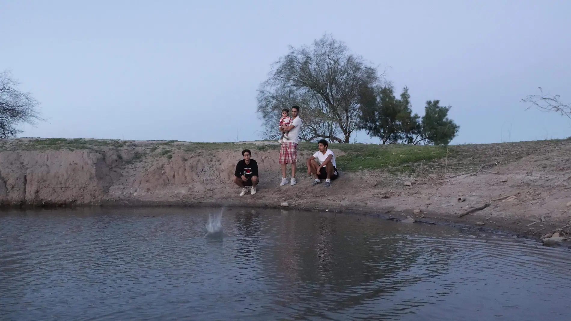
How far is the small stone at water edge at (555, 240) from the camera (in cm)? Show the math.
Opposite edges: (542, 243), (565, 238)
Physical span ≈ 34.0 cm
Apparent span = √((565 - 542)² + (243 - 238)²) = 24 px
Focal length ≈ 480 px
Depth = focal length · physical span / apparent span = 480 · 34.0 / 24 = 680.0 cm
